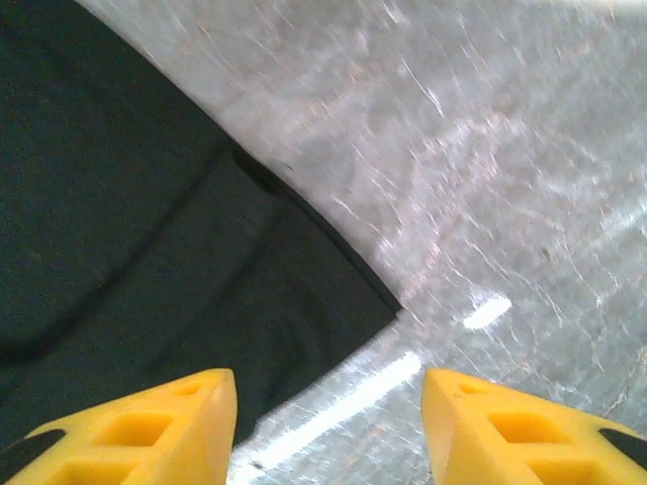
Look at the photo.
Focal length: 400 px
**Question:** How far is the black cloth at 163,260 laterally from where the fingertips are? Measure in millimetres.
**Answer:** Relative to the jaws, the side-to-side position of the black cloth at 163,260 is 79 millimetres left.

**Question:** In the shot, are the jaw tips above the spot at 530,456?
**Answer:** Yes.

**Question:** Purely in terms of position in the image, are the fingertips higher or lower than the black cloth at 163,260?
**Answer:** In the image, the fingertips appear lower than the black cloth at 163,260.

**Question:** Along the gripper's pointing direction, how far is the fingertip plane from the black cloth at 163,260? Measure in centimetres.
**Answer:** The gripper's remaining advance to be level with the black cloth at 163,260 is 9.6 centimetres.

